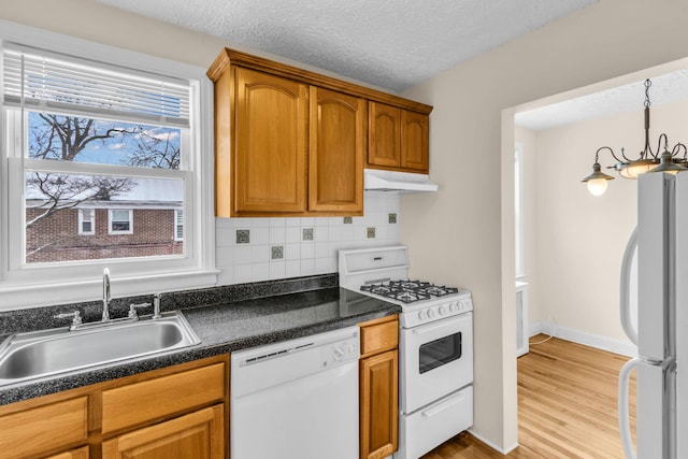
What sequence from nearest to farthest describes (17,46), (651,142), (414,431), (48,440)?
(48,440)
(17,46)
(414,431)
(651,142)

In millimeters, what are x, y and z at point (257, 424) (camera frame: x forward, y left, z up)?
(1465, 365, -821)

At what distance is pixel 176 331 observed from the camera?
165 cm

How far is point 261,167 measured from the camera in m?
1.78

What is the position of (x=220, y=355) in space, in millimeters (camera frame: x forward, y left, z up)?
(1387, 491, -502)

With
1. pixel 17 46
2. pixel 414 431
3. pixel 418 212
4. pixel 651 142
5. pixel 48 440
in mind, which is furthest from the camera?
pixel 651 142

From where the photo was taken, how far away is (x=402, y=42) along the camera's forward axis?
1.99 meters

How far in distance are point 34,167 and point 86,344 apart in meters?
0.83

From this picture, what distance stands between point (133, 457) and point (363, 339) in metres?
1.05

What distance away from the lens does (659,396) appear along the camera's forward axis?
0.86 m

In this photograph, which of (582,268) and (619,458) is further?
(582,268)

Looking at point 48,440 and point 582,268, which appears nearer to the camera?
point 48,440

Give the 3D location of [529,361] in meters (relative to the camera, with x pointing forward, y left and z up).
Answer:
(3.28, -1.75, -1.25)

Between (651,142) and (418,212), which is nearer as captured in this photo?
(418,212)

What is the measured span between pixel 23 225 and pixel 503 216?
2.45 meters

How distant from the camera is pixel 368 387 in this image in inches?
71.5

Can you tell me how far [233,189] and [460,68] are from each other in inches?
65.9

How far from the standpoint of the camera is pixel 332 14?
1728 millimetres

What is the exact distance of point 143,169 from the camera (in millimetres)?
1828

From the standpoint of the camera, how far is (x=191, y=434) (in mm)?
1334

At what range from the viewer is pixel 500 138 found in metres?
2.07

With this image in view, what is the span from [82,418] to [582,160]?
4.34 m

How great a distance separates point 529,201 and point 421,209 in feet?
6.58
